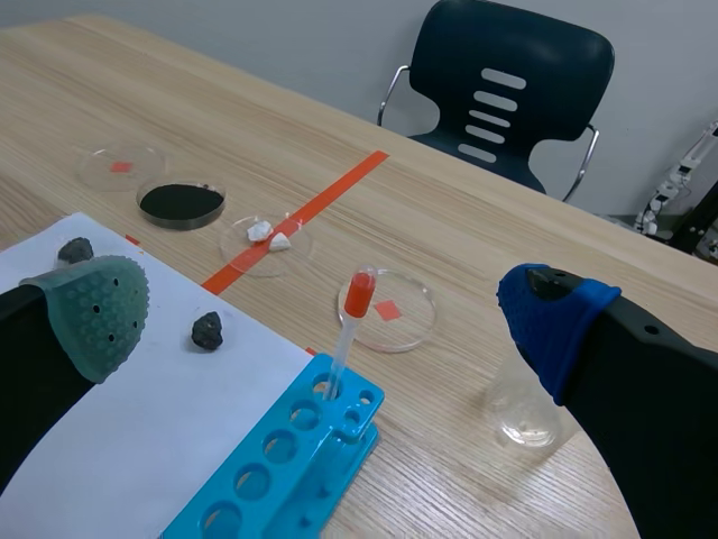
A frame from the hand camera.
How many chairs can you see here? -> There is one chair.
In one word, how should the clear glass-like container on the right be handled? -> Gently
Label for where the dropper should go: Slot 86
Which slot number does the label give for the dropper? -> Slot 86
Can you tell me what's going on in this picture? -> Two gripper fingers with rubbery tips reach over a wooden table set with shallow clear dishes, dark lumps on white paper, and a blue rack holding a red-topped dropper.
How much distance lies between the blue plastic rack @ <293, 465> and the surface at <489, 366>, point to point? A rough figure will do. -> 20cm.
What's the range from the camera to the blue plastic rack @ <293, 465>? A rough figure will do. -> 22cm.
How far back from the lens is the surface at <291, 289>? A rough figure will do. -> 40cm.
